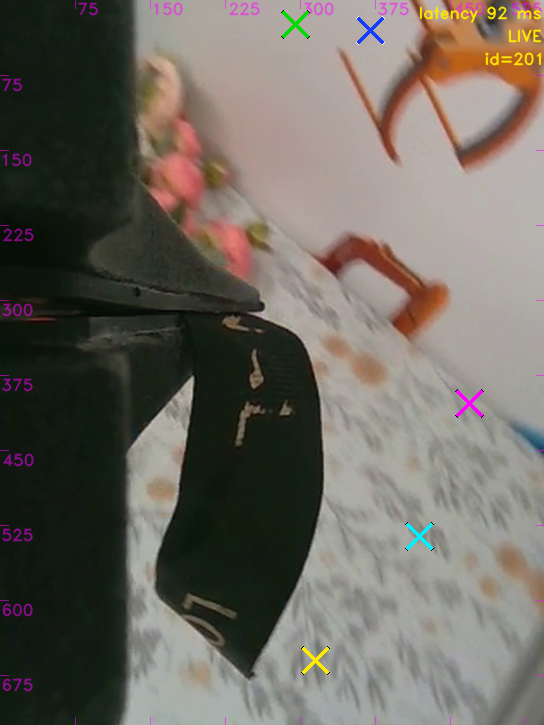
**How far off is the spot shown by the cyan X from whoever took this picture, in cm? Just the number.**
58.7

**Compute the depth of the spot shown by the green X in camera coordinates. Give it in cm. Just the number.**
66.1

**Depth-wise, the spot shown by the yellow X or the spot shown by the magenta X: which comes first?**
spot shown by the yellow X

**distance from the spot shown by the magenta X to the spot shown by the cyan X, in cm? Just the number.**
17.1

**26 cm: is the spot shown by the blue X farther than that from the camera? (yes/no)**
Yes.

